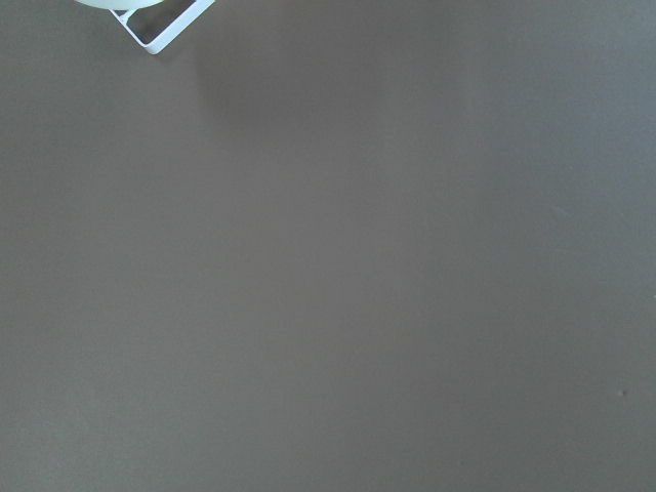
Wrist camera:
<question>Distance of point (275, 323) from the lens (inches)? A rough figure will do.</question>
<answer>13</answer>
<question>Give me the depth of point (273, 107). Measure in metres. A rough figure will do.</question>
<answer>0.32</answer>
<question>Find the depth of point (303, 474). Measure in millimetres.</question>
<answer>334</answer>
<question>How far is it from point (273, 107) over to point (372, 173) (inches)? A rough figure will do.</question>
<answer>3</answer>
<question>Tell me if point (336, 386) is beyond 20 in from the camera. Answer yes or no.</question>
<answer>no</answer>
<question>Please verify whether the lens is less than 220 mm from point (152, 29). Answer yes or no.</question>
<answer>no</answer>
